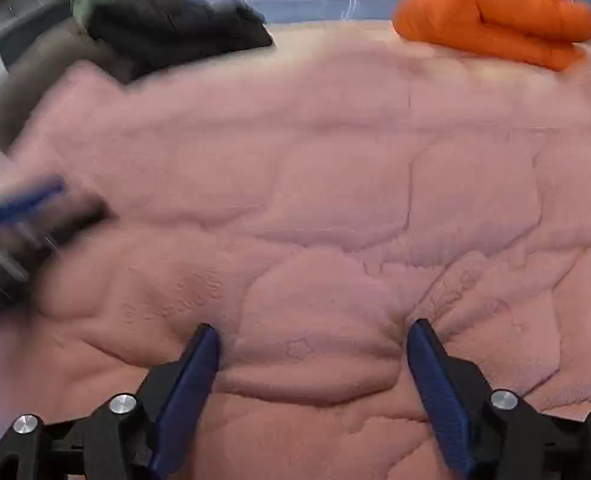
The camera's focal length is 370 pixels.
**Question:** Which is the more faraway one, point x=401, y=323 or point x=219, y=232? Use a full sentence.
**Answer:** When point x=401, y=323 and point x=219, y=232 are compared by camera distance, the farther is point x=219, y=232.

**Question:** Give the 3D distance separating point x=154, y=349 and the large pink quilted fleece garment @ x=351, y=183. (Unit: cm) Use a full sentence.
**Answer:** The large pink quilted fleece garment @ x=351, y=183 lies at a distance from point x=154, y=349 of about 9.4cm.

**Question:** distance camera the large pink quilted fleece garment @ x=351, y=183
(Unit: cm) Use a full sentence.
**Answer:** Relative to the camera, the large pink quilted fleece garment @ x=351, y=183 sits at a depth of 14.1cm.

**Question:** Guess how far point x=154, y=349 is from the lens. (Unit: cm) Use a full sentence.
**Answer:** The photo places point x=154, y=349 at a depth of 11.0cm.

**Question:** Point x=174, y=261: less than 30cm from camera?
**Answer:** yep

**Question:** Judging from the image, how far is point x=401, y=323 from point x=132, y=365 (cm)? Use a full sentence.
**Answer:** The Euclidean distance from point x=401, y=323 to point x=132, y=365 measures 8.7cm.

**Question:** point x=461, y=43 further than 20cm from cam
**Answer:** yep

